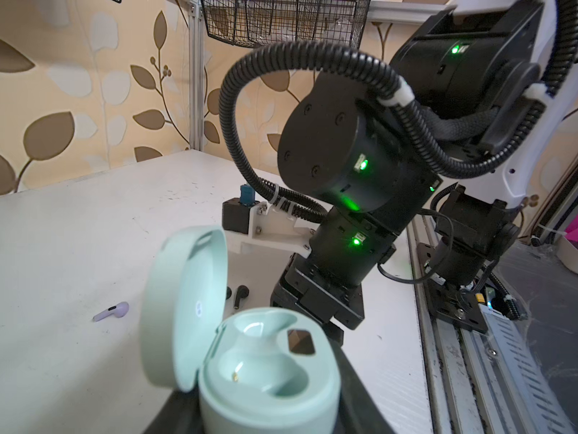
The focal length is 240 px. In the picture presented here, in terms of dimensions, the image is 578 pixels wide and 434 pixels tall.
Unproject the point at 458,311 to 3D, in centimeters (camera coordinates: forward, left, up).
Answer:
(35.5, -23.4, -12.3)

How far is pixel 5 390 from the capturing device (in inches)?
7.11

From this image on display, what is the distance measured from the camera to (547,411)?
0.271 m

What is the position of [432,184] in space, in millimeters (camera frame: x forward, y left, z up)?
(174, -97, 20)

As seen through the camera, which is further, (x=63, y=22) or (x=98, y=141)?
(x=98, y=141)

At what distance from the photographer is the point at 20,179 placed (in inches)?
17.15

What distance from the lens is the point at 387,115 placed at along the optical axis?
0.128 metres

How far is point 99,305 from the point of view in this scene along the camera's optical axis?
262 mm

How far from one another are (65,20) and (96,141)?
0.221m

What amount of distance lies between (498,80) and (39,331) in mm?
420

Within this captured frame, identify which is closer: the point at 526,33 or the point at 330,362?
the point at 330,362

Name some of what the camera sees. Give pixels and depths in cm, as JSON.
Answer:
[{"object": "mint charging case", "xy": [261, 376], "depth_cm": 7.0}, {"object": "lilac earbud", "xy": [112, 310], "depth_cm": 25.3}]

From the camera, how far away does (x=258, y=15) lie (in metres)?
0.632

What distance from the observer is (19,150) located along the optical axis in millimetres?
424

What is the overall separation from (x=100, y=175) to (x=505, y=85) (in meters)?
0.686

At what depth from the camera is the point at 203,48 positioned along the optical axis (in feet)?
2.480

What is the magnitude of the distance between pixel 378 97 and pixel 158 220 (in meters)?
0.421

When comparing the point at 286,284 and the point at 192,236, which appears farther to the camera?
the point at 286,284
